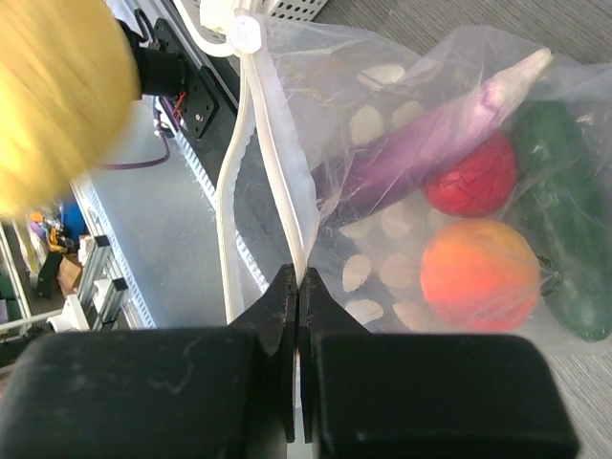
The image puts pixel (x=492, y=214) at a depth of twenty-six centimetres.
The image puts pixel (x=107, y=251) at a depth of eighty-five centimetres.
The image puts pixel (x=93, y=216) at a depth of eighty-nine centimetres.
